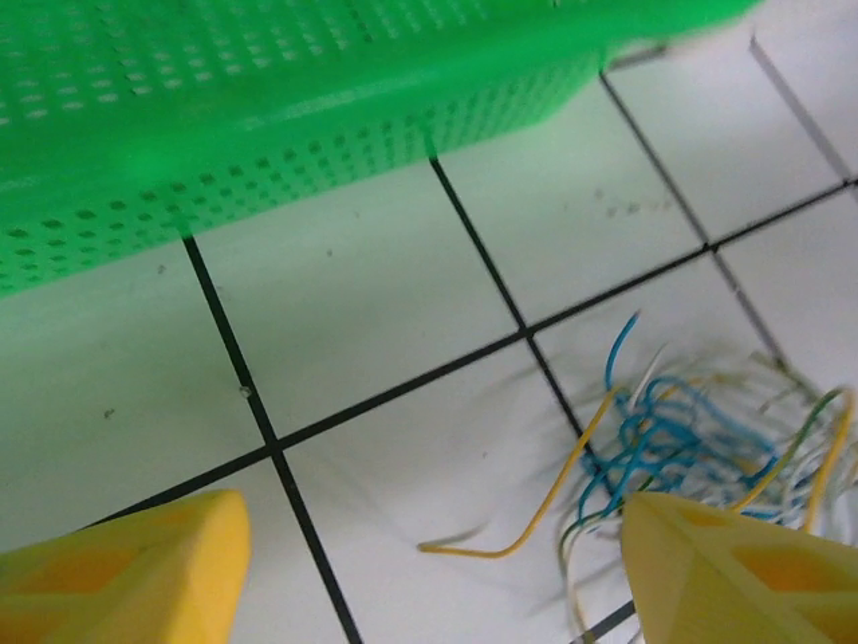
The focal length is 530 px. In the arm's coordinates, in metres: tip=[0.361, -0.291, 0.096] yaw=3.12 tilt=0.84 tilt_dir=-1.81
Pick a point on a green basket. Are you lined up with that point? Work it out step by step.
Green basket: pixel (268, 108)
Where the gripper would land if it went straight down: (372, 518)
Error right in the image ~ -0.035 m
Error up in the image ~ 0.070 m
Image right, in the arm's axes = (cos(yaw), sin(yaw)) = (cos(3.12), sin(3.12)) = (-1.000, 0.022)
Image up, in the arm's axes = (-sin(yaw), cos(yaw)) = (-0.022, -1.000)
Move = error right * image right + error up * image up = -0.035 * (-1.000, 0.022) + 0.070 * (-0.022, -1.000) = (0.033, -0.071) m
Target = tip + move = (0.361, -0.291) + (0.033, -0.071) = (0.394, -0.362) m
Distance to move = sqrt(0.033**2 + (-0.071)**2) = 0.078 m
Lined up (within 0.02 m)? 0.078 >= 0.02, so no
